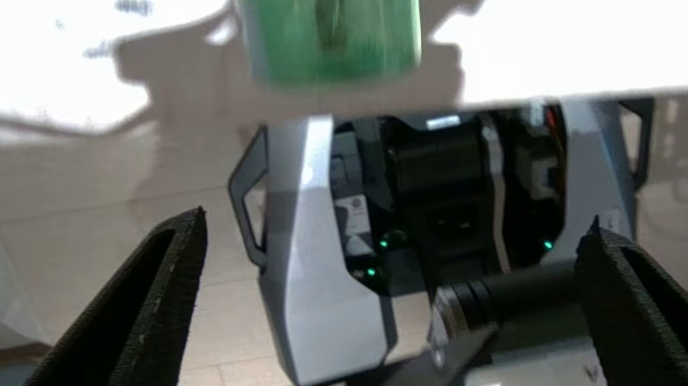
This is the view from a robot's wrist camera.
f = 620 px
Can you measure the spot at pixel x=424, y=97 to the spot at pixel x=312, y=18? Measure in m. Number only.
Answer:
0.116
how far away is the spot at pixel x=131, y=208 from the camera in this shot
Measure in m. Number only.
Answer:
1.180
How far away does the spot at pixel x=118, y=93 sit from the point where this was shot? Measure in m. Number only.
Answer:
0.248
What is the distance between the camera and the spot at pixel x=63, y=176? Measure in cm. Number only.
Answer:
113.0
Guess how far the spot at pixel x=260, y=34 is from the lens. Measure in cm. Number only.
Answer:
16.1
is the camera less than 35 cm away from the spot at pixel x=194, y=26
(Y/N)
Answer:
Y
